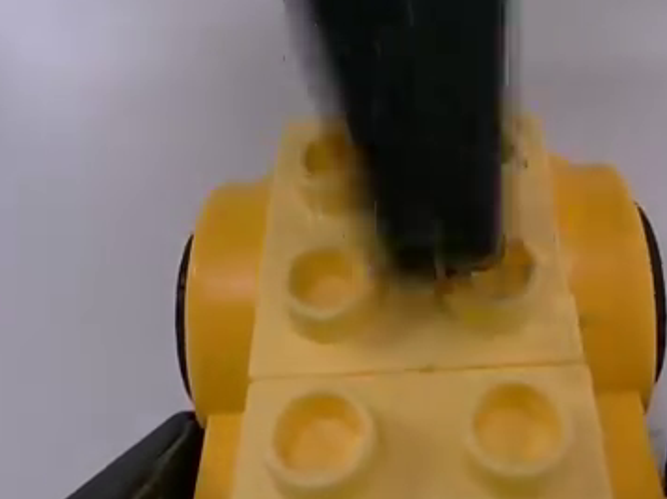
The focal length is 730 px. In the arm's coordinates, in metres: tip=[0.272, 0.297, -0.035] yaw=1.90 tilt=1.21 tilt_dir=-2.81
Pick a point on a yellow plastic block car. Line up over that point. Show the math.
Yellow plastic block car: pixel (420, 472)
Going straight down, the gripper lands at: (441, 451)
Error right in the picture ~ -0.001 m
Error up in the picture ~ -0.015 m
Picture right, in the arm's axes = (cos(yaw), sin(yaw)) = (cos(1.90), sin(1.90)) = (-0.323, 0.946)
Picture up, in the arm's axes = (-sin(yaw), cos(yaw)) = (-0.946, -0.323)
Move = error right * picture right + error up * picture up = -0.001 * (-0.323, 0.946) + (-0.015) * (-0.946, -0.323) = (0.015, 0.004) m
Target = tip + move = (0.272, 0.297) + (0.015, 0.004) = (0.287, 0.301) m
Distance to move = sqrt(0.015**2 + 0.004**2) = 0.016 m
Lined up to begin with (within 0.02 m)? 0.016 < 0.02, so yes
